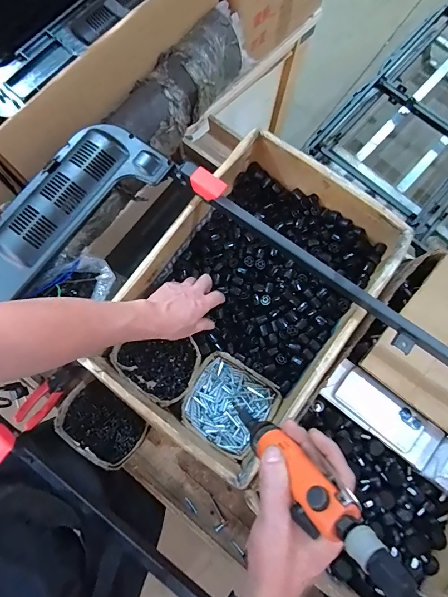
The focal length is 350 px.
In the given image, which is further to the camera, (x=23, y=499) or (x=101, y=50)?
(x=101, y=50)

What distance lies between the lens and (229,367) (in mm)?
696

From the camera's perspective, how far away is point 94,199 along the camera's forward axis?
55.7 cm

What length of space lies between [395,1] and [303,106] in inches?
29.58

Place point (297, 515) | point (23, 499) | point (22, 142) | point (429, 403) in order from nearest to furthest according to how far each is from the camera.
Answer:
1. point (297, 515)
2. point (23, 499)
3. point (22, 142)
4. point (429, 403)

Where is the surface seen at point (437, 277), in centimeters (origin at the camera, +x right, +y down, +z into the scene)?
(38.5, -3.7, 65.2)

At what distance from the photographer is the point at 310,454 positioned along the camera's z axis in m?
0.373

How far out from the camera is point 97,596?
1.254 ft

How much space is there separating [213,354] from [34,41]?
64.9 cm

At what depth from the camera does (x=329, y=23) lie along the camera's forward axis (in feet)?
5.312

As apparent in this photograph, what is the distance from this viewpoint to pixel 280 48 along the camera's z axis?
0.932 m

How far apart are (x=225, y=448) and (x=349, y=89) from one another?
1.740 m

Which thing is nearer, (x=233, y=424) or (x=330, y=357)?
(x=330, y=357)

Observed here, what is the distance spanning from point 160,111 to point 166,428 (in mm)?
559

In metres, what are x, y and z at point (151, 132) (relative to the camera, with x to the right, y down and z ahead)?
(-0.134, -0.304, 0.646)

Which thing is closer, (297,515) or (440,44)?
(297,515)

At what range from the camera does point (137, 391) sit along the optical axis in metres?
0.626

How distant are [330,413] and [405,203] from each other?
111.0 cm

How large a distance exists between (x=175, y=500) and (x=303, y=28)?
1.203 meters

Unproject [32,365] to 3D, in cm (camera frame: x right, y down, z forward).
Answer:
(-21.8, 7.7, 39.6)

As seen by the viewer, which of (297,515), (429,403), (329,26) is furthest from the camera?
(329,26)

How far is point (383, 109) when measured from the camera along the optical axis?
1665 millimetres

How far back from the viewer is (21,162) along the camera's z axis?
58.5 centimetres
